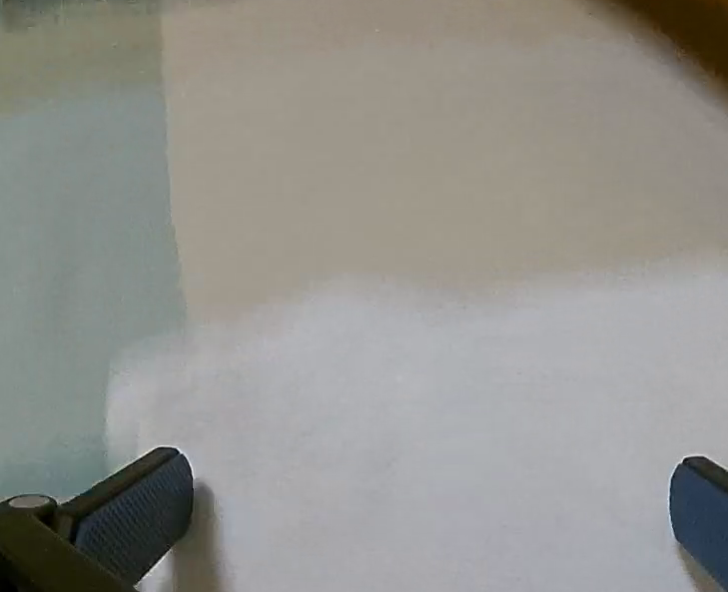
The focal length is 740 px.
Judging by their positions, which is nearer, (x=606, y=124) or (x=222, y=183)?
(x=222, y=183)

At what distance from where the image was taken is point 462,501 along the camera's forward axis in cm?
16.9

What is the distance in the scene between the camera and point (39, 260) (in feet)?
0.78

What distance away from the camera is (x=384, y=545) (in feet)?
0.51

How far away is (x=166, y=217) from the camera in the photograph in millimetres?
257

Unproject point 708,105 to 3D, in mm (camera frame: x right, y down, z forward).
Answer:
(173, -97, 340)

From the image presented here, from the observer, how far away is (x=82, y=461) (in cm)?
18.1

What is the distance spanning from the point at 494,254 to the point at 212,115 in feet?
0.46

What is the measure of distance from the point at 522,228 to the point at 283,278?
86mm

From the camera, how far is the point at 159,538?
0.11m

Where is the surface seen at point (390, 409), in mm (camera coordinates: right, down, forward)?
(7, 29, 192)

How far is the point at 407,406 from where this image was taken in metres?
0.19

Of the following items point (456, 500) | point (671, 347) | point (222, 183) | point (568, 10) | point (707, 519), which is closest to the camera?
point (707, 519)

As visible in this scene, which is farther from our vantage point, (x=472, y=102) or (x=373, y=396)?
(x=472, y=102)

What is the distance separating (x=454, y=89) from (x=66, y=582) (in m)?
0.30

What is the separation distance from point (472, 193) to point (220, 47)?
0.548 feet

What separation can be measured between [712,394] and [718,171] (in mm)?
138

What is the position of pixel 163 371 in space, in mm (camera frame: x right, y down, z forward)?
(-54, 20, 195)

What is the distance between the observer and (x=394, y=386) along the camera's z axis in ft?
0.65

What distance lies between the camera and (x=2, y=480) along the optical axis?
17.5 cm

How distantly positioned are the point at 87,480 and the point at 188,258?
8.8 cm

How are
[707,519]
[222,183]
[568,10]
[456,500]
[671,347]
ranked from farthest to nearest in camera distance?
[568,10]
[222,183]
[671,347]
[456,500]
[707,519]

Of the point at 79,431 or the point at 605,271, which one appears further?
the point at 605,271
